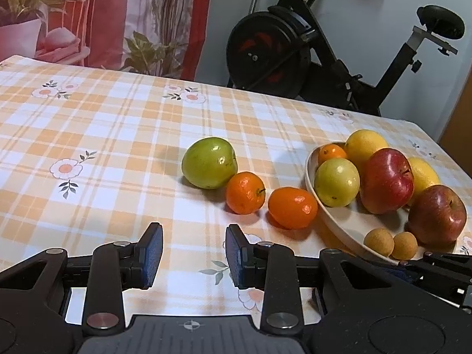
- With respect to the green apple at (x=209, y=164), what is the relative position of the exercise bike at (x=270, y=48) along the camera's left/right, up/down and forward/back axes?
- Right 13.8 inches, up 20.2 inches, forward 42.0 inches
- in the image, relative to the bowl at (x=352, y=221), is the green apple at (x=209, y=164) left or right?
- Left
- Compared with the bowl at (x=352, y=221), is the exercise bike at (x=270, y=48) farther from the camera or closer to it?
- Farther
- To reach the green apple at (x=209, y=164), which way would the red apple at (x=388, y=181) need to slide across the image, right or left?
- Left
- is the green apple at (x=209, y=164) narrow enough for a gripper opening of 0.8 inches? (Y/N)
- N
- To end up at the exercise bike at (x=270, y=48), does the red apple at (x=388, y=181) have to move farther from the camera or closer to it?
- Farther
